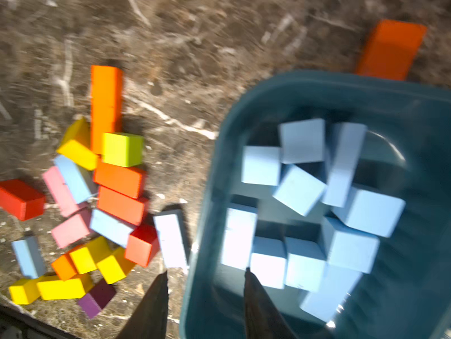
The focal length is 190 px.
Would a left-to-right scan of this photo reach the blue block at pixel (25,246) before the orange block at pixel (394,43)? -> yes
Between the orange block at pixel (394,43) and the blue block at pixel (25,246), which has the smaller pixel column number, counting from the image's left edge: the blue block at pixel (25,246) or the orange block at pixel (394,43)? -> the blue block
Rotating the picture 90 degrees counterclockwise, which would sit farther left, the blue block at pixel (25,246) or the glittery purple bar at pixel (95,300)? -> the blue block
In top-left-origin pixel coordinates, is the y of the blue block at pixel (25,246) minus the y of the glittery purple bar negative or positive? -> negative
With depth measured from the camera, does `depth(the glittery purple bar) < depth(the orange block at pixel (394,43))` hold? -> no
